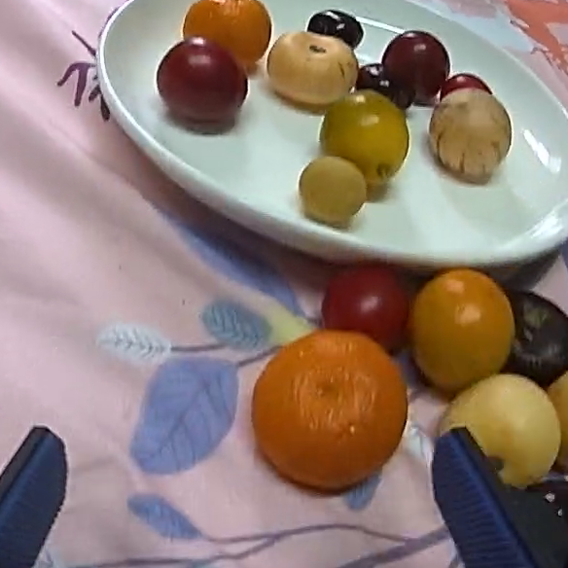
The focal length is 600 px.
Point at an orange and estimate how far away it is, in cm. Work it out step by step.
Location: (331, 408)
Opposite edges: (271, 467), (387, 352)
Span in pixels = √((387 − 271)² + (467 − 352)²) = 163 px
Physical span ≈ 4.6 cm
Depth = focal length × physical span / span in pixels = 600 × 4.6 / 163 = 16.9 cm
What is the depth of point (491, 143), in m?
0.263
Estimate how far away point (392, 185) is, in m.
0.269
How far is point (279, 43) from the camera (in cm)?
28.2
